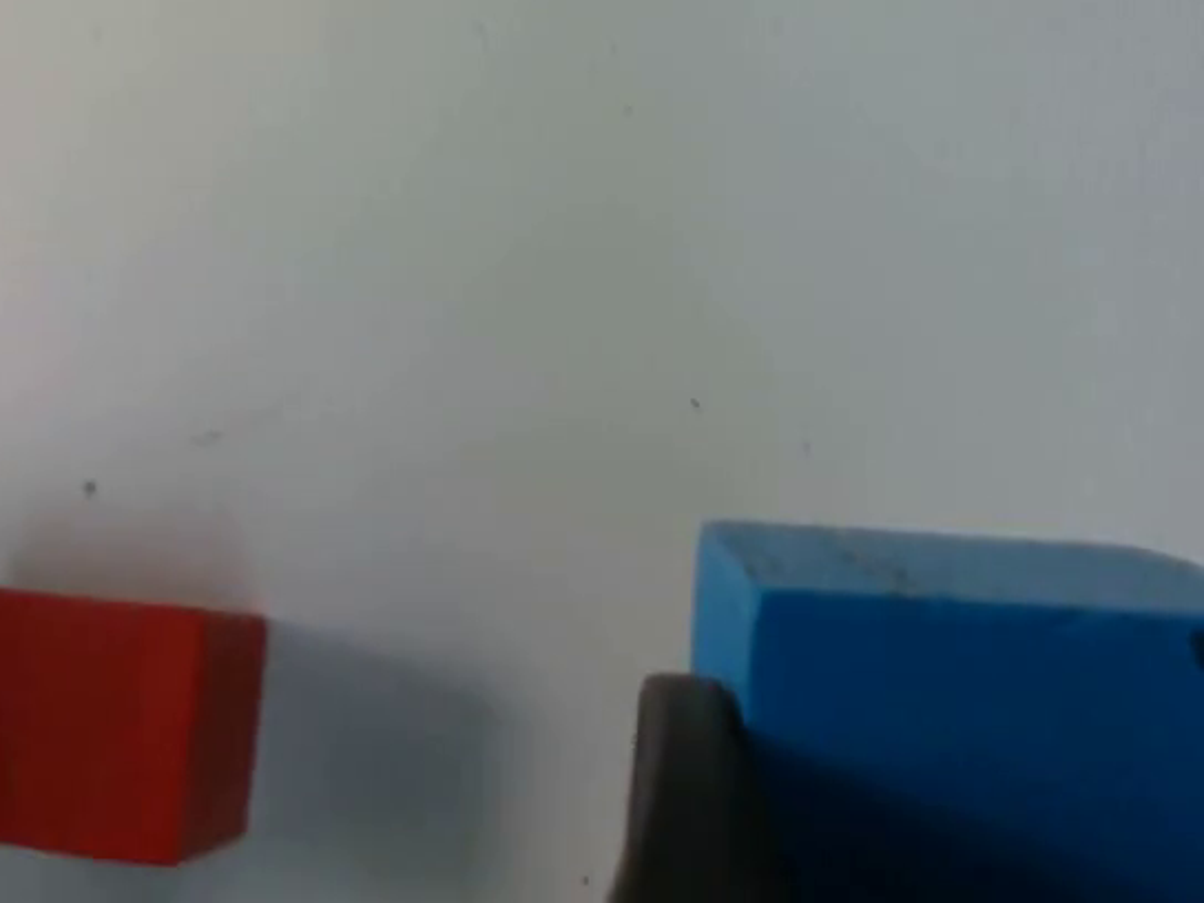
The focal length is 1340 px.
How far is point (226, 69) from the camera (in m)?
0.347
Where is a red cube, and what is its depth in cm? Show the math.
Pixel: (100, 715)
Endpoints: (85, 854), (115, 604)
Apparent size = √((115 − 85)² + (854 − 604)²) = 252 px
Physical size ≈ 4.8 cm
Depth = focal length × physical size ÷ apparent size = 1340 × 4.8 ÷ 252 = 25.5 cm
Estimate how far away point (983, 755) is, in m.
0.104
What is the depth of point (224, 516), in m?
0.326
